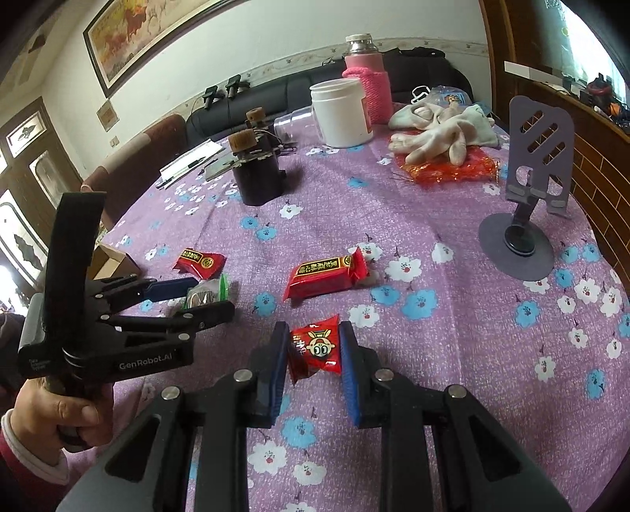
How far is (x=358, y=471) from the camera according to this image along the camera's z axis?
0.096 meters

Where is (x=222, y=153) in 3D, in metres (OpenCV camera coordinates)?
(-0.225, -0.276, 0.527)

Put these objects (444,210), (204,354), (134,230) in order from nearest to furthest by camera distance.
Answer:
(204,354), (444,210), (134,230)

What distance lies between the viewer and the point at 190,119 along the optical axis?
1339 mm

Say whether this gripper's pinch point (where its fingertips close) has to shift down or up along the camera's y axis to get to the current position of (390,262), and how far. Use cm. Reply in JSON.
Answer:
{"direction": "up", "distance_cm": 3.9}

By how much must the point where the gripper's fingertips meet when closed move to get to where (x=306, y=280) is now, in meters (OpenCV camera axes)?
(-0.006, -0.026, 0.047)

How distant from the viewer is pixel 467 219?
0.622ft

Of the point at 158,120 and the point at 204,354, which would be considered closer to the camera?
the point at 204,354

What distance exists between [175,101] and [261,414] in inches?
86.45

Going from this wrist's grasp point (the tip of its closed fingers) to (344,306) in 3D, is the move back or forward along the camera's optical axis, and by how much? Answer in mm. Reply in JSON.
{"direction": "forward", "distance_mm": 43}

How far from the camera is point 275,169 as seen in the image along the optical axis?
0.278m

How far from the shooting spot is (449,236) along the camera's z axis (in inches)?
7.13

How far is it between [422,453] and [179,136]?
6.751 ft

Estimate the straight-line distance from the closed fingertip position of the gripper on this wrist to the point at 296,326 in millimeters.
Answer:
45

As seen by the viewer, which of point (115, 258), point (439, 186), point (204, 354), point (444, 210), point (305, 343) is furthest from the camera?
point (115, 258)

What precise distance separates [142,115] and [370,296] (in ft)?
8.109

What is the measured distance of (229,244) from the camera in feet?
0.847

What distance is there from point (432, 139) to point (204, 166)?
499 millimetres

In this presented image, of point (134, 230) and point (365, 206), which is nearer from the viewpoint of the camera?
point (365, 206)

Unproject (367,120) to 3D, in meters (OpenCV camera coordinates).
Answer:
(0.084, -0.225, 0.323)

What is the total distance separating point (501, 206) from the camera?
185mm

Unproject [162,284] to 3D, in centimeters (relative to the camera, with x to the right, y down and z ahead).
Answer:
(-13.8, 1.8, 19.0)

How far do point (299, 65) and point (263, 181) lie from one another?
1.471m

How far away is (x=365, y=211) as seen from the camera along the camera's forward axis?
218 millimetres

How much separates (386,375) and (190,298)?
186mm

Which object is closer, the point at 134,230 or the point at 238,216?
the point at 238,216

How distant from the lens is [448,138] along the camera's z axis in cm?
23.4
